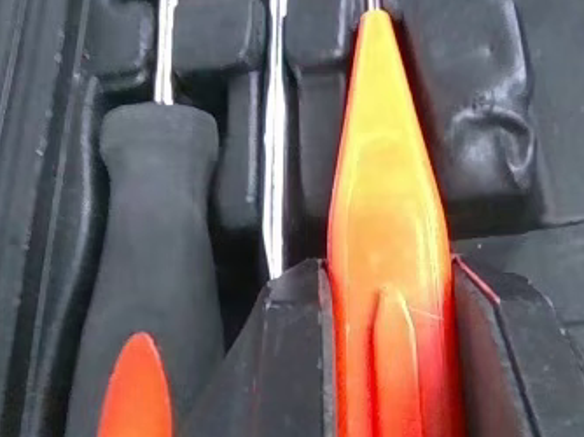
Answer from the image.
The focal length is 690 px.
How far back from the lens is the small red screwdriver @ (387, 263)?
8.8 cm.
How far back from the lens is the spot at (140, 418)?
9.8 cm.
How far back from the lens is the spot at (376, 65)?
11.7 cm.
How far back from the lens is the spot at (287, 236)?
11.6 cm.
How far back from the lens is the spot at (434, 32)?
12.2 cm.
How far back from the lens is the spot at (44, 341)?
11.0 cm.
